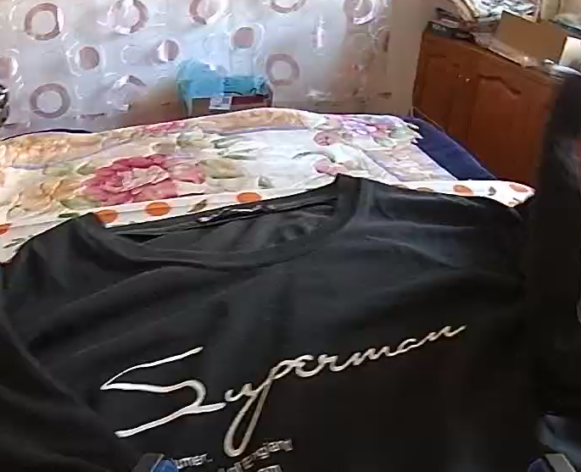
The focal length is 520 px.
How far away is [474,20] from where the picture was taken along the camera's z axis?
179.5 centimetres

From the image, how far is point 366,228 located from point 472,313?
10.8 centimetres

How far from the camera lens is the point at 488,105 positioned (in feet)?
5.84

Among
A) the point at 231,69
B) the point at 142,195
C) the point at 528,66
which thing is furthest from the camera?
the point at 231,69

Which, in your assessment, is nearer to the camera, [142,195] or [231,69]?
[142,195]

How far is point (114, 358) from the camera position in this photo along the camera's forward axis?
0.793 ft

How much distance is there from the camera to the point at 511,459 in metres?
0.20

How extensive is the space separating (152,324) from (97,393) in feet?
0.18

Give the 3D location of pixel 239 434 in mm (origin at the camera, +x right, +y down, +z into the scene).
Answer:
(-23, 84, 212)

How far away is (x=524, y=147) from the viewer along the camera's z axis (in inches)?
64.25

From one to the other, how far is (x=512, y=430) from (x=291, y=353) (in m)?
0.11

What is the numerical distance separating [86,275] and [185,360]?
3.66 inches

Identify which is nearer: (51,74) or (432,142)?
(432,142)

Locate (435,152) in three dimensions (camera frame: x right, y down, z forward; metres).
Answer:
(0.377, -0.231, 1.348)

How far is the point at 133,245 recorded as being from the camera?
32.6cm

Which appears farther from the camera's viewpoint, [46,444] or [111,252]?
[111,252]

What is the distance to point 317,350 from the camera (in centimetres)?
25.8

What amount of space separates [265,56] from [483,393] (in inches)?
76.24

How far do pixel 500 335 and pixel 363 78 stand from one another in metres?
1.99

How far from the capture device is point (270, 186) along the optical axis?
1077 mm

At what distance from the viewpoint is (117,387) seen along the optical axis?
0.23 metres

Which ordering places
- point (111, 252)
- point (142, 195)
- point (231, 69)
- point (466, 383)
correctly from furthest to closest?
1. point (231, 69)
2. point (142, 195)
3. point (111, 252)
4. point (466, 383)

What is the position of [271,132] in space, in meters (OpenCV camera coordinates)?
(-0.051, -0.268, 1.341)
